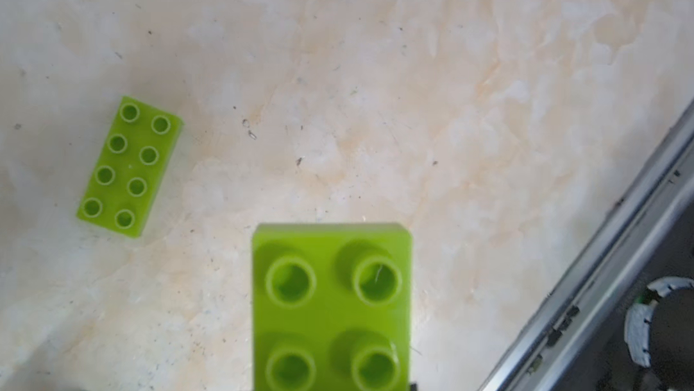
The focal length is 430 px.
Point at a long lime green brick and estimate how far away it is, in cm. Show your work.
Location: (332, 275)
Opposite edges: (254, 374), (408, 374)
Size in the image = 408 − 254 = 154 px
Actual size ≈ 2.7 cm
Distance = focal length × actual size / size in the image = 430 × 2.7 / 154 = 7.5 cm
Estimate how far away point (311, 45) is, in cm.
25.1
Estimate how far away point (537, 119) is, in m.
0.281
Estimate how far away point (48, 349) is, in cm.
21.2
